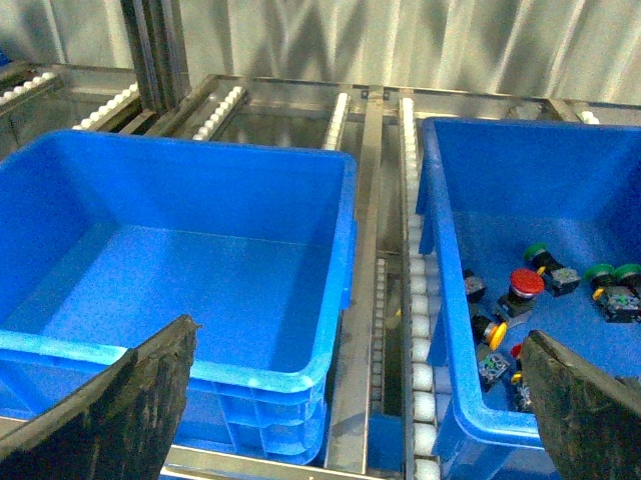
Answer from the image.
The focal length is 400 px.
Operator: Which is nearer in depth, the surface at column 423, row 361 or the surface at column 564, row 258?
Robot: the surface at column 423, row 361
Operator: Under 30 cm from the camera, the surface at column 582, row 259?
Robot: no
Operator: Along the viewing direction, how far away is the surface at column 121, row 262? No need to be exact.
Robot: approximately 60 cm
Operator: What's the depth to the surface at column 591, row 257? No need to be exact.
Robot: approximately 62 cm
Operator: Tell me how far into the scene the surface at column 97, row 429 sits, measured from the camera. No need to be exact.
Robot: approximately 7 cm
Operator: How far does the camera sit from the surface at column 575, row 404? No need to be exact.
Robot: approximately 8 cm
